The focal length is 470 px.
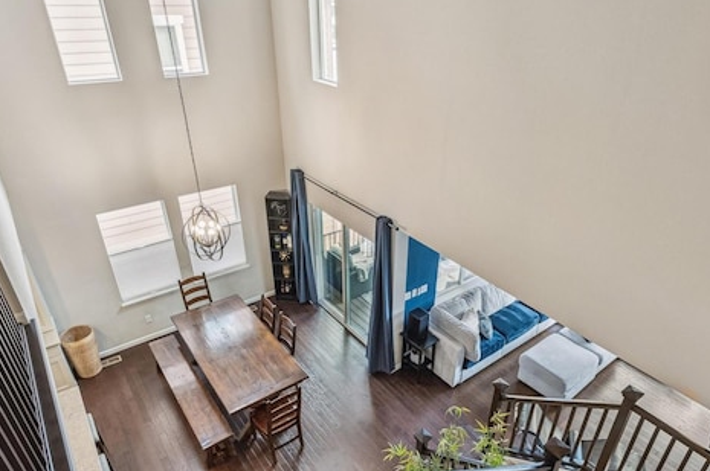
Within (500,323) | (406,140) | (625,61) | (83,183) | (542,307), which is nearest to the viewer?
(625,61)

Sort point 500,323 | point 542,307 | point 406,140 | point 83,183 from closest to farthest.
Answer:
point 542,307 → point 406,140 → point 83,183 → point 500,323

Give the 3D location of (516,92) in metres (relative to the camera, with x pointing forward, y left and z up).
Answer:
(3.42, -1.19, 1.05)

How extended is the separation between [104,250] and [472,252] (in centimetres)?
446

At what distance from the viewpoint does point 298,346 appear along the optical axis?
6.61m

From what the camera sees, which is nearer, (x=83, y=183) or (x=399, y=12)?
(x=399, y=12)

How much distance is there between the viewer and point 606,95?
2.90m

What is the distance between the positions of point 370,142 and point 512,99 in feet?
6.23

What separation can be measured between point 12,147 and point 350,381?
14.7ft

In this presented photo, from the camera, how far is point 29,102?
4.98 metres

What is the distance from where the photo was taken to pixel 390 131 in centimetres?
475

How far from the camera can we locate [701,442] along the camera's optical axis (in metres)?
5.37

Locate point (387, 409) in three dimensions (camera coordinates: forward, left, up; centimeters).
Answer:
(561, -40, -213)

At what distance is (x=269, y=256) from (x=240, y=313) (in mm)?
1658

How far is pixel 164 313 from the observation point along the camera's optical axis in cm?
669

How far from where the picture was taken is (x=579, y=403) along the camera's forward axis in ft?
11.0

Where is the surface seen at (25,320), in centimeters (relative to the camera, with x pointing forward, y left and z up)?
(298, 199, -53)

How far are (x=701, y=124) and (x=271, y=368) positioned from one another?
4350mm

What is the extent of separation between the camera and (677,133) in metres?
2.61

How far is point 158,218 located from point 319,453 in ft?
11.7

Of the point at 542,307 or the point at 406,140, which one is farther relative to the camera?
the point at 406,140

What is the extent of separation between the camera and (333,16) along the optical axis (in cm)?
527

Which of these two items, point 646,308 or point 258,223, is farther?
point 258,223
